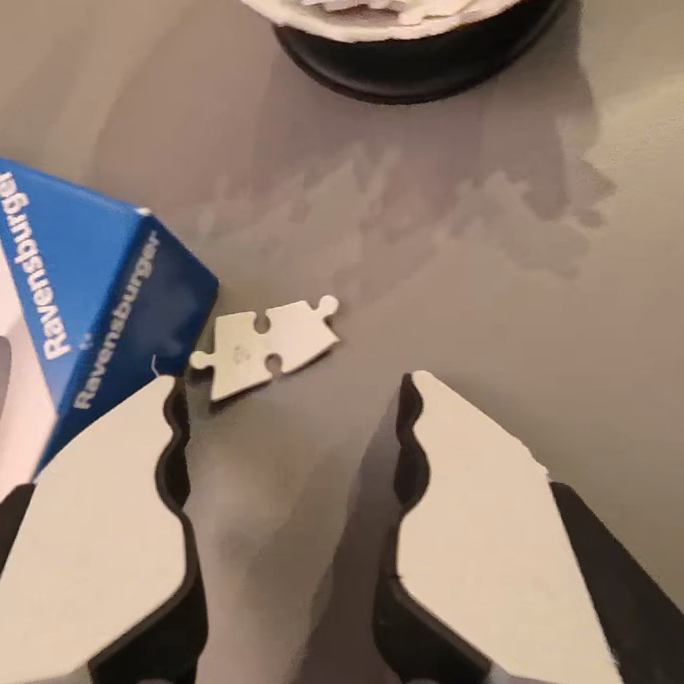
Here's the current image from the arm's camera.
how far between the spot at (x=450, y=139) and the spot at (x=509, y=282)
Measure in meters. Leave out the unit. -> 0.046
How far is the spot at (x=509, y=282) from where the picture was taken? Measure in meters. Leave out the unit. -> 0.151
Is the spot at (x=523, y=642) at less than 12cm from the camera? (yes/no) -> yes
